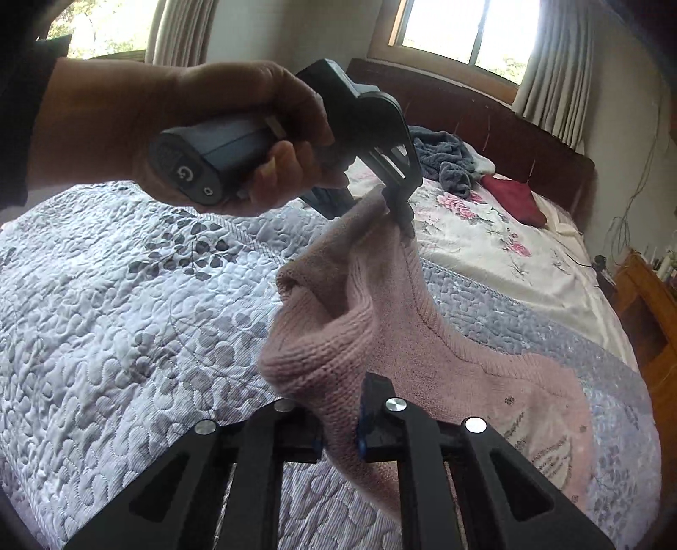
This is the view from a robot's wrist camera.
Input: Estimate how far the point at (x=427, y=124) lies from the point at (x=505, y=211) in the physical scene.
Output: roughly 81.1 centimetres
Input: Could you estimate how far the point at (x=173, y=384) is from the camera?
Output: roughly 19.5 centimetres
Input: nearer the camera? the point at (x=505, y=101) or the point at (x=506, y=288)
Output: the point at (x=506, y=288)
Input: Depth to the point at (x=514, y=158), please.
Output: roughly 116.7 centimetres
Input: Estimate how far from the lens the point at (x=427, y=124) is.
Output: roughly 129.9 centimetres
Input: Give me the range from the camera to the point at (x=519, y=151).
Output: roughly 113.2 centimetres
Input: What's the distance to the point at (x=505, y=211) from the camera position?
Output: roughly 89.1 centimetres
